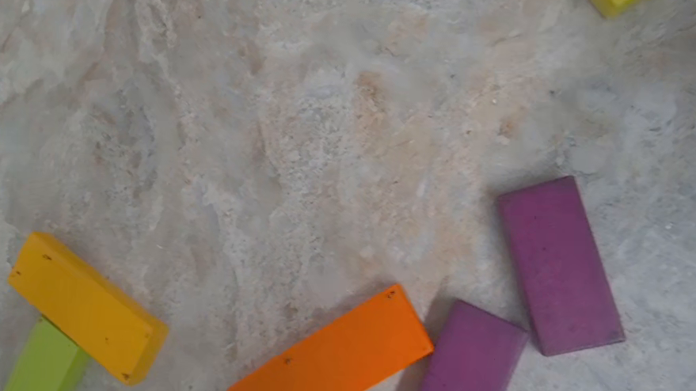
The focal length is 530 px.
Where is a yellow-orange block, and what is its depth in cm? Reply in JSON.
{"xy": [57, 282], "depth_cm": 26.6}
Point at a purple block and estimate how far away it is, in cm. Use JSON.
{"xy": [564, 282], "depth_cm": 19.5}
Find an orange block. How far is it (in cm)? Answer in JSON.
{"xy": [374, 341], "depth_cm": 21.6}
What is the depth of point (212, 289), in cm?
25.5
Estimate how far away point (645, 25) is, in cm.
21.0
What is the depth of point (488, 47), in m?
0.23
